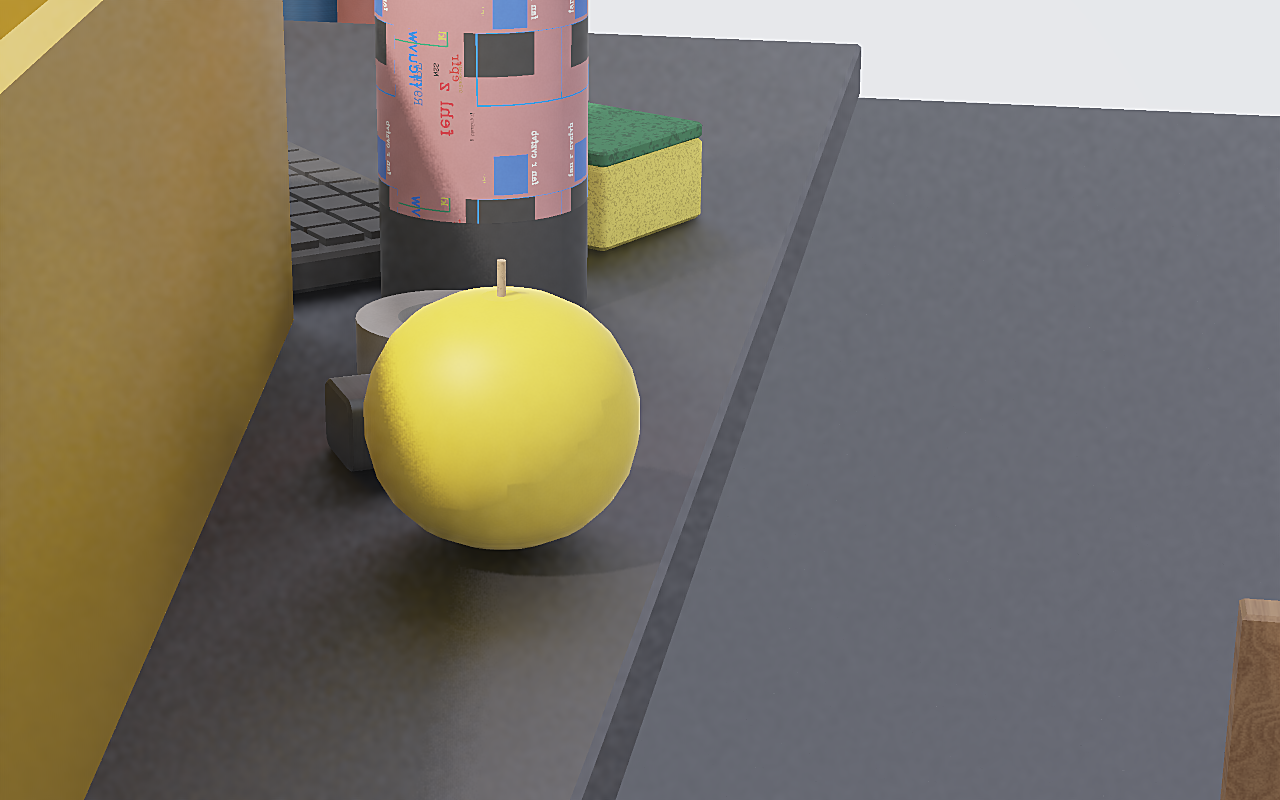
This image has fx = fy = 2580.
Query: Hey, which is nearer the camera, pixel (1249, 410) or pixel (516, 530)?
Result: pixel (516, 530)
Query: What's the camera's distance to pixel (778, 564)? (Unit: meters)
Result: 2.94 metres
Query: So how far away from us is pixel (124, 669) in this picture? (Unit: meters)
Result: 0.63 metres
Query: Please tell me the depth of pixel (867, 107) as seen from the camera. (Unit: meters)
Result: 5.15 metres
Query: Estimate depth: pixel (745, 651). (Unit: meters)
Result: 2.72 metres
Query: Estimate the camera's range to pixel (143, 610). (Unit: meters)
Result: 0.66 metres
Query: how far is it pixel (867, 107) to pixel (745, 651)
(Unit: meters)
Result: 2.60 metres
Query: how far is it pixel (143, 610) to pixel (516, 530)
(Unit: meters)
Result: 0.11 metres
